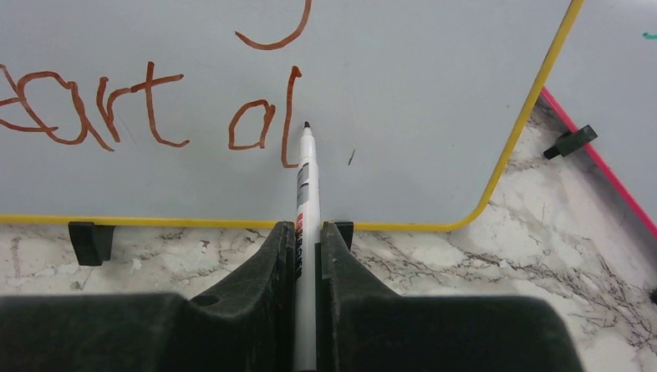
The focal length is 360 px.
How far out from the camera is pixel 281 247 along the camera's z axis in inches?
4.36

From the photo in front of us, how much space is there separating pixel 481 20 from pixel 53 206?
0.262m

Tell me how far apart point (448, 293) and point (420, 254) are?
1.39 inches

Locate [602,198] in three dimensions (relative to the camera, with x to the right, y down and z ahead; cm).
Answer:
(25.3, 1.1, 33.5)

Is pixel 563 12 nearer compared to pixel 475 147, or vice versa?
pixel 563 12

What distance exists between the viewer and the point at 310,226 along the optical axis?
0.136m

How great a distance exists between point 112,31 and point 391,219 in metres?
0.192

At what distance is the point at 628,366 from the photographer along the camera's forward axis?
289mm

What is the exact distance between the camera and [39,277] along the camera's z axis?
0.229 m

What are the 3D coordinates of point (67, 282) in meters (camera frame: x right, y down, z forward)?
(-0.171, 0.063, 0.231)

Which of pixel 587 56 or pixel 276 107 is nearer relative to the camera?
pixel 276 107

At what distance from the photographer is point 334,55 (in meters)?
0.187

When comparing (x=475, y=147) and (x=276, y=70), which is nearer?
(x=276, y=70)

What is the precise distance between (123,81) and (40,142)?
60 millimetres

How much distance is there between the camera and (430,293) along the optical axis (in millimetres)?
276

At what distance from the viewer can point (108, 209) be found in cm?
21.9

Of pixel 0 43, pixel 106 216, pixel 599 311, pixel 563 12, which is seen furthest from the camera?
pixel 599 311

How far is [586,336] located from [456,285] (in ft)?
0.380

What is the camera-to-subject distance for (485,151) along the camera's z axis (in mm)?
229

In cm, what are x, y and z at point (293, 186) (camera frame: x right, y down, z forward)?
(-2.2, 0.0, 22.8)

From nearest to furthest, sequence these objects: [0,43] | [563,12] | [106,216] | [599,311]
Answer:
[0,43], [563,12], [106,216], [599,311]

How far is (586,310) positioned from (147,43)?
0.366m

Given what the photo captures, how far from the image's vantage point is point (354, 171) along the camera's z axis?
0.742 feet
